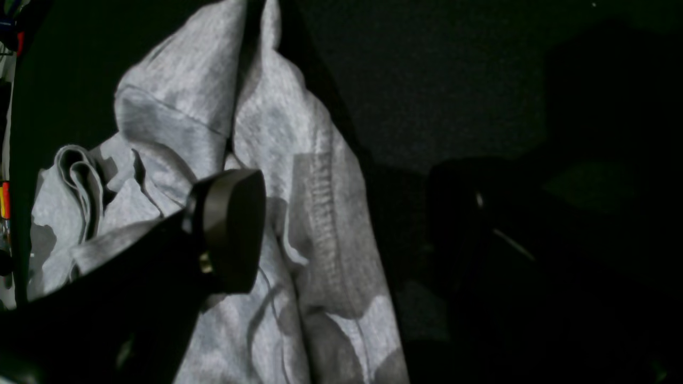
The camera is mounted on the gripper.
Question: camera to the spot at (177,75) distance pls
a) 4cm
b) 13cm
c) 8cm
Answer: b) 13cm

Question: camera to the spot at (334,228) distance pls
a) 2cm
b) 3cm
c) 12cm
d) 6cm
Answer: c) 12cm

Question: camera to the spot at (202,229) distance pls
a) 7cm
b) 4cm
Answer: a) 7cm

